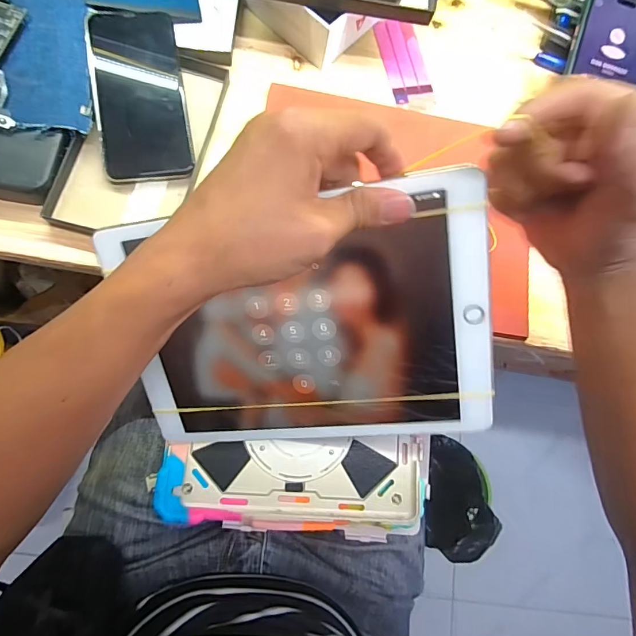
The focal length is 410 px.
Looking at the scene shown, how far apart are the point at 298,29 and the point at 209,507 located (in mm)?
440

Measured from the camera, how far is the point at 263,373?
0.921 ft

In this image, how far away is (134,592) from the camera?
372 mm

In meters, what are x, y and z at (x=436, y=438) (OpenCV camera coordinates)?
(0.244, 0.247, 0.863)

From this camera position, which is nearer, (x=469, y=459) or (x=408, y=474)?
(x=408, y=474)

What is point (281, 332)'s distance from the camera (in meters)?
0.27

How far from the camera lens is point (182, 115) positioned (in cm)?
32.4

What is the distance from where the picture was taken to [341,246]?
23.6cm

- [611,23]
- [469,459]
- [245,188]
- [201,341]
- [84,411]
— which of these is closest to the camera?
[245,188]

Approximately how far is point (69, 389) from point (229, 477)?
0.24 metres

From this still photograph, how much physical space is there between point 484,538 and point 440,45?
31.24 inches

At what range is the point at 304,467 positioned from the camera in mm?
412

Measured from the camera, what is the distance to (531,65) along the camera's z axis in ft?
1.32

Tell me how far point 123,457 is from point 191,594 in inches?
5.34

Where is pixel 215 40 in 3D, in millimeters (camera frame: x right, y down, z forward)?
(-90, -243, 345)

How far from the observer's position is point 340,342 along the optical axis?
265 millimetres

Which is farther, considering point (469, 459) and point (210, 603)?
point (469, 459)

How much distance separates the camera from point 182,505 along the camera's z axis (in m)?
0.38

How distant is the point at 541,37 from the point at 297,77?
0.25m

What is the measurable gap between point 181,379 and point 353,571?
0.897ft

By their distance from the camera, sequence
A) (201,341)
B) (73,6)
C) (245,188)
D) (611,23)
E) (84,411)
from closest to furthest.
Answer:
(245,188) → (84,411) → (201,341) → (73,6) → (611,23)

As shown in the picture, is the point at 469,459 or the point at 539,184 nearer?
the point at 539,184

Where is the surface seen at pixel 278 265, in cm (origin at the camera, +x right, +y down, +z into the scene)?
(-1.9, -2.5, 19.1)
